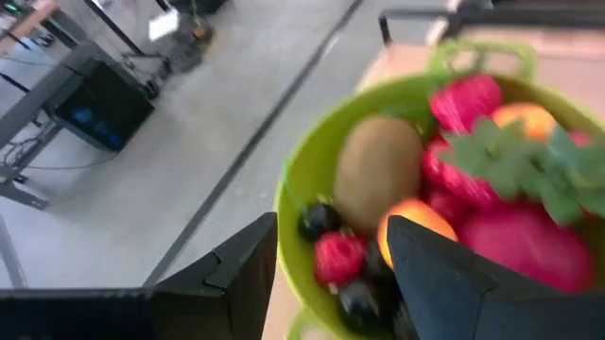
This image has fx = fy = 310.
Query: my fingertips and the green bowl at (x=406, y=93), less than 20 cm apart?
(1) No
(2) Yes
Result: (2)
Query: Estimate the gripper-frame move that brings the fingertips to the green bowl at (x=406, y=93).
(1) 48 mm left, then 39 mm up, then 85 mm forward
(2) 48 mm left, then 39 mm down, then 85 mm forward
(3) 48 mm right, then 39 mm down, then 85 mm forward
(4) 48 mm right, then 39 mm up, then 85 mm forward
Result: (4)
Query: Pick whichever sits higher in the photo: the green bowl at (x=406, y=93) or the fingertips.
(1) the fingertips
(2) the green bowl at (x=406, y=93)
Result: (2)
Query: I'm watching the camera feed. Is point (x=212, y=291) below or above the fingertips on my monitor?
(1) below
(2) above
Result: (1)
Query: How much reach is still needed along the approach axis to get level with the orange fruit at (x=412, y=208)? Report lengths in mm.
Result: 21 mm.
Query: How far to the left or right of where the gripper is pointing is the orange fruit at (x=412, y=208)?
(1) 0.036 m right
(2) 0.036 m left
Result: (1)
